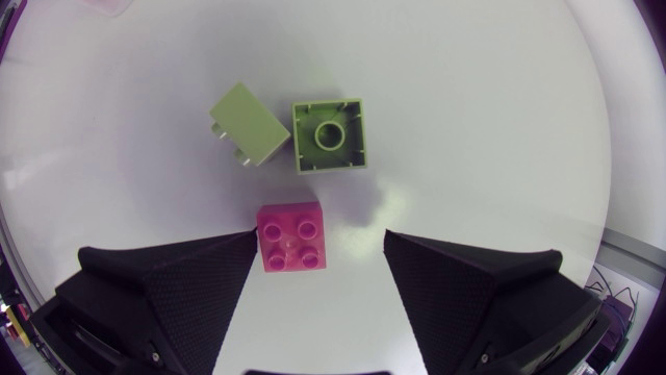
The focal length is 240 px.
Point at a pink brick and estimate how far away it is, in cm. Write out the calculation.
Position in the image: (289, 223)
Edges: (259, 239), (322, 235)
Apparent size = sqrt((322 - 259)^2 + (239 - 235)^2) = 63 px
Actual size: about 3.0 cm
Distance = focal length * actual size / apparent size = 240 * 3.0 / 63 = 11.4 cm
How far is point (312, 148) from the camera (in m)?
0.106
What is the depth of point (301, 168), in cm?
10.5
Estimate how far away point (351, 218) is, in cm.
13.0
